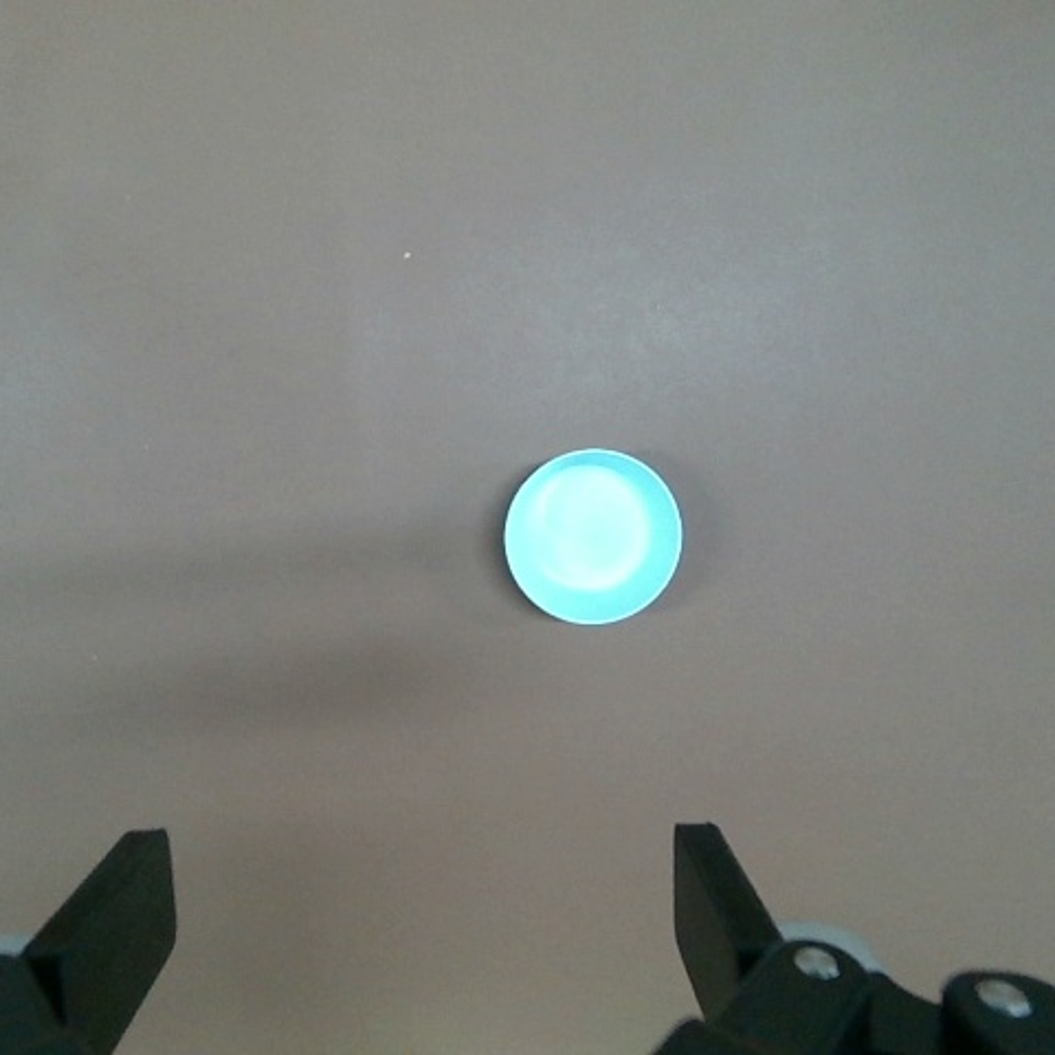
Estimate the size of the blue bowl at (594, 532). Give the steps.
Physical size ≈ 12.1 cm
Opposite edges: (506, 536), (682, 536)
Size in pixels = 682 - 506 = 176 px
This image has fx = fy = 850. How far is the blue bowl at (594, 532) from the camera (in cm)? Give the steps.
Distance from the camera = focal length · physical size / size in pixels = 850 · 12.1 / 176 = 58.4 cm
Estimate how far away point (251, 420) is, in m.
0.613
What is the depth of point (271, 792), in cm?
65.1
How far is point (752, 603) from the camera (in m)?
0.622
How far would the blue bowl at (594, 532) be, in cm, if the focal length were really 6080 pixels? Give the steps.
Distance from the camera = focal length · physical size / size in pixels = 6080 · 12.1 / 176 = 418.0 cm
